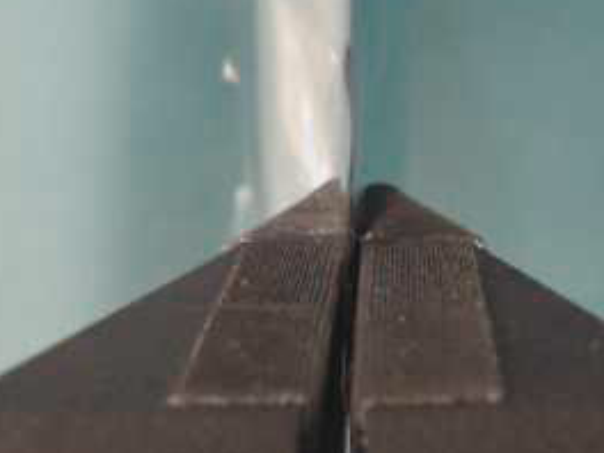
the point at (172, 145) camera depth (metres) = 0.327
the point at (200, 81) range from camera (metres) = 0.318
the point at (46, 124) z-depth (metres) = 0.325
